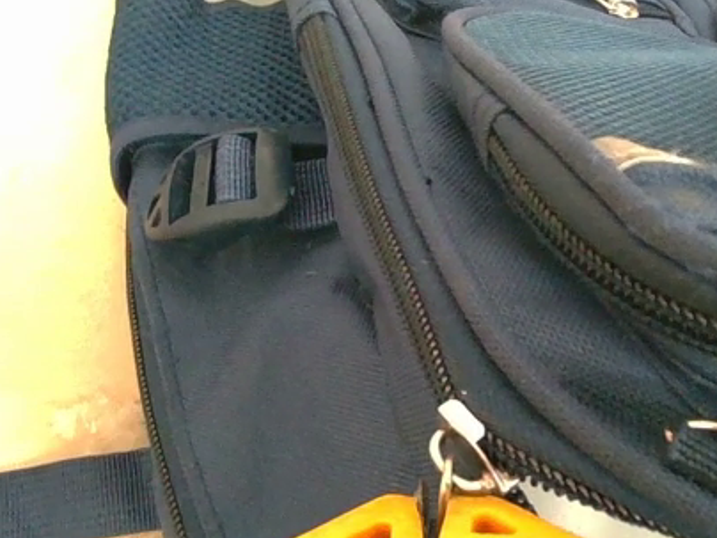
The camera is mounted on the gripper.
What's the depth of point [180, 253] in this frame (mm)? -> 186 millimeters.
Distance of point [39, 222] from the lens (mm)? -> 240 millimeters.
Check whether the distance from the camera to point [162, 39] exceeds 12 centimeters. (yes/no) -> Yes.
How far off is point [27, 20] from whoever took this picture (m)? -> 0.267 meters.
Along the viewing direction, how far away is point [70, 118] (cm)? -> 25.6 centimeters.
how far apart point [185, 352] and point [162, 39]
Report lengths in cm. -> 9.2 centimeters.
